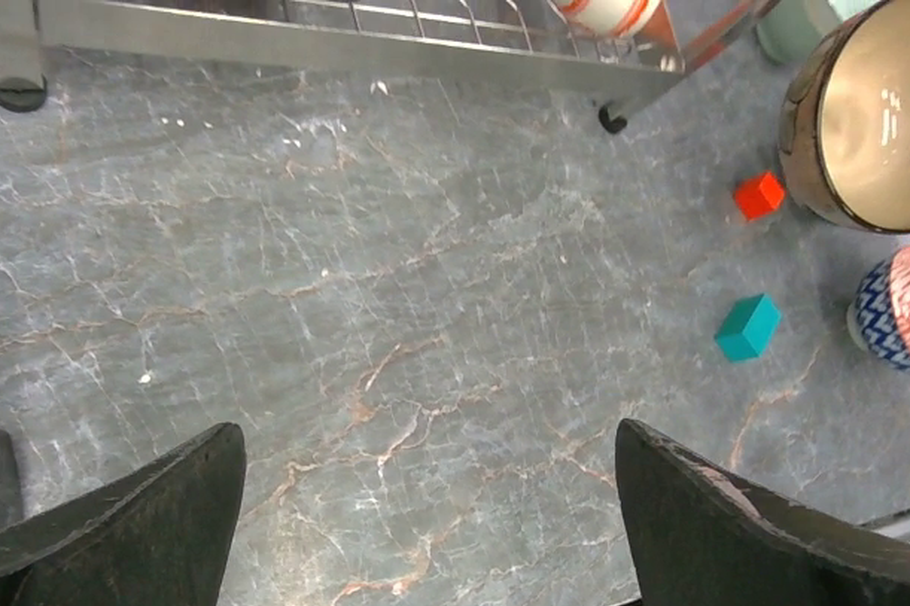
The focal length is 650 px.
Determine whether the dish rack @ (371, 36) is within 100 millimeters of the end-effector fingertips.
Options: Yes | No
No
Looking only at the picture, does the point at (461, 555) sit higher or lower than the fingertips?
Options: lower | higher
lower
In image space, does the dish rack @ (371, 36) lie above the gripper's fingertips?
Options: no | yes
yes
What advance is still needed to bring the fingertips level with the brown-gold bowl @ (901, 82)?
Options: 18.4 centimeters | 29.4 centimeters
29.4 centimeters
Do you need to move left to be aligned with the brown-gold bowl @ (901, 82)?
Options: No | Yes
No
